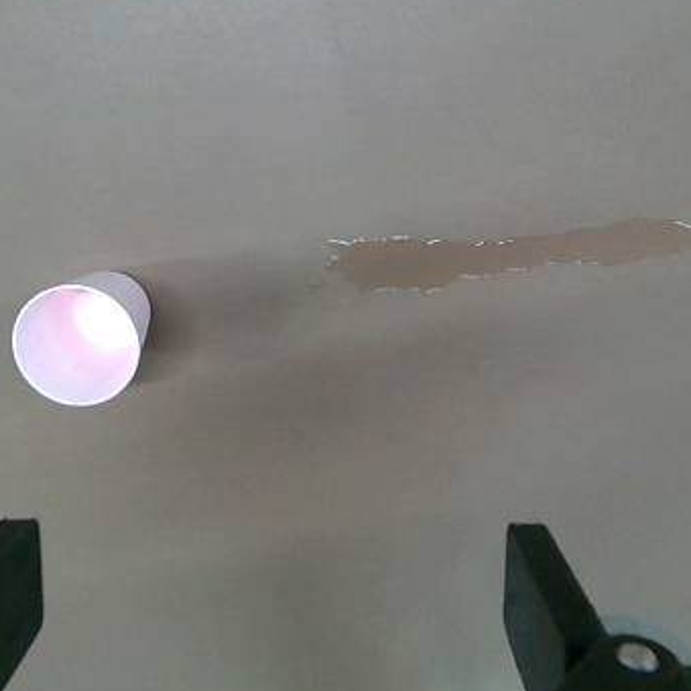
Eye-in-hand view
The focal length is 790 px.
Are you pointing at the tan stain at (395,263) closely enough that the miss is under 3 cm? No.
